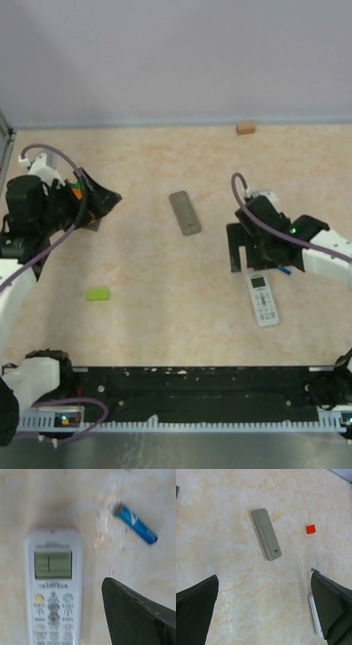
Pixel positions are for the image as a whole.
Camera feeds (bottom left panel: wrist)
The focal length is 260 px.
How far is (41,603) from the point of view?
22.6 centimetres

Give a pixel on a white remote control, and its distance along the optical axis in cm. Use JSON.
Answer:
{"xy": [54, 595], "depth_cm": 22.5}

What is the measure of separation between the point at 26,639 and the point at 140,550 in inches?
5.67

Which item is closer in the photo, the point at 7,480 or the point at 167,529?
the point at 7,480

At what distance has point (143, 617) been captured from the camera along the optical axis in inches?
3.83

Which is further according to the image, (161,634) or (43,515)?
(43,515)

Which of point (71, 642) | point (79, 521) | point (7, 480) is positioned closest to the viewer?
point (7, 480)

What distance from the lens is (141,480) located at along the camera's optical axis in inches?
8.67

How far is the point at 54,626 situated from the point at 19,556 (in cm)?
7.1

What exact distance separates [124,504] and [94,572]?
0.066m

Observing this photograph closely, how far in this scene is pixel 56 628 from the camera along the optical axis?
23.8cm

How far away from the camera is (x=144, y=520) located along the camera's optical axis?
0.766ft

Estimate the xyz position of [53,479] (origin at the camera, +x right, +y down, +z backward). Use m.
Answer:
(-0.028, -0.064, -0.209)

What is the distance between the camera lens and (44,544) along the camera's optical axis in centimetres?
20.7

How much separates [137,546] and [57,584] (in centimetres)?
7.8

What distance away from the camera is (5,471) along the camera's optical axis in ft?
0.657

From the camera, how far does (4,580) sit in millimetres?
236

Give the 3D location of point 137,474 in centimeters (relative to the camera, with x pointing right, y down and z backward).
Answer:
(3.9, -6.7, -21.8)
